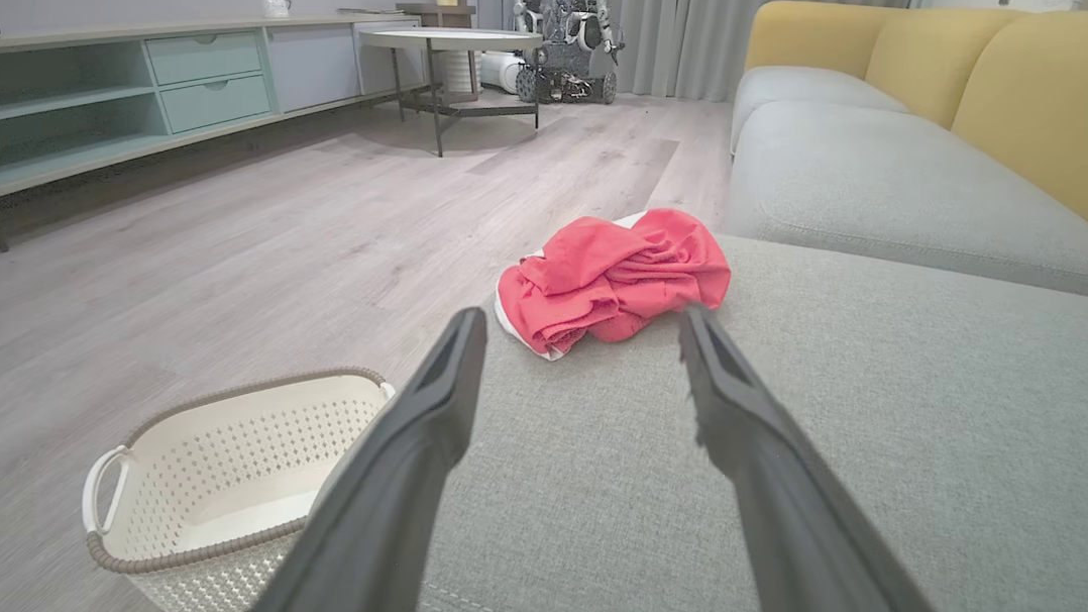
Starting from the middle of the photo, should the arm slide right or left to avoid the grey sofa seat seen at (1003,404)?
left

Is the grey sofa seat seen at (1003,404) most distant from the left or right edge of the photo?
left

